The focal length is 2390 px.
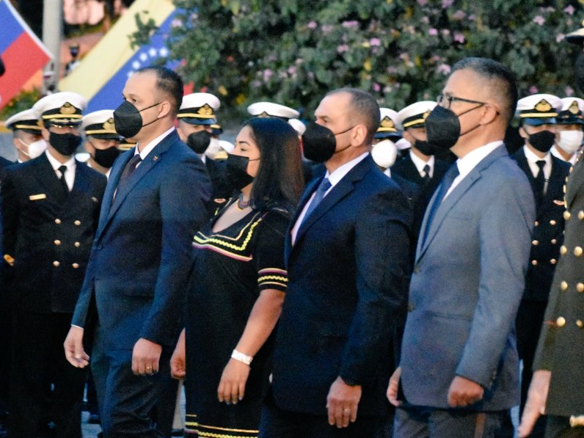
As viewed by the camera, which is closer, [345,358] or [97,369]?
[345,358]

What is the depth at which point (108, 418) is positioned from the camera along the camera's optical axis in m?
11.7

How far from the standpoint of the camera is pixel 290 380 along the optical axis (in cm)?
1044

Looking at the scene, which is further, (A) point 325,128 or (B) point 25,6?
(B) point 25,6

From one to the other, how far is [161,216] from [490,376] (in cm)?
329

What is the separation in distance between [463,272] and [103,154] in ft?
31.5

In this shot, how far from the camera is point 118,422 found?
38.2 feet

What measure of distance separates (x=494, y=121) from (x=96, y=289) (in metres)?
2.93

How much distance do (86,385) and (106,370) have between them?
9.14m

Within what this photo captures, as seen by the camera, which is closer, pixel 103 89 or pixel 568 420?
pixel 568 420

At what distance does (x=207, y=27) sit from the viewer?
27555 millimetres

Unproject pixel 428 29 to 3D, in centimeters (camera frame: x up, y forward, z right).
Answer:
(202, 2549, 146)

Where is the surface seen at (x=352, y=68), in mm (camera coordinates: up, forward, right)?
(1667, 26498, 671)

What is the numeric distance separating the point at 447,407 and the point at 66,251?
24.6 feet

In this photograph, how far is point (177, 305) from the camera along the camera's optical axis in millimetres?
11705

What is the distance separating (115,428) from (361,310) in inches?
81.3

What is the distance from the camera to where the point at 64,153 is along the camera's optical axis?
54.4ft

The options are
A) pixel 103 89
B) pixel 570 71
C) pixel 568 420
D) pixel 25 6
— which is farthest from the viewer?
pixel 25 6

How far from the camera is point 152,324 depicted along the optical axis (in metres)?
11.5

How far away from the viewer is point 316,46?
87.3 ft

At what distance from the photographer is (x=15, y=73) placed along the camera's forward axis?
90.0ft

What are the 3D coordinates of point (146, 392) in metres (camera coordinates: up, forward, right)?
(-0.86, 11.80, -0.72)

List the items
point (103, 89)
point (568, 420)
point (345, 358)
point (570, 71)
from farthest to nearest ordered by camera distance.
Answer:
point (103, 89), point (570, 71), point (345, 358), point (568, 420)
